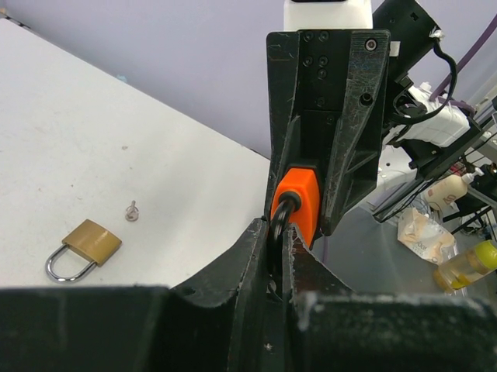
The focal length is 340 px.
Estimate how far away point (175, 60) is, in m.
0.770
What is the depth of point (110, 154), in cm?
64.2
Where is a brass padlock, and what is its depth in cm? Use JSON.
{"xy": [92, 242], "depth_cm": 50.9}
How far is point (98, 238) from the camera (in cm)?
51.7
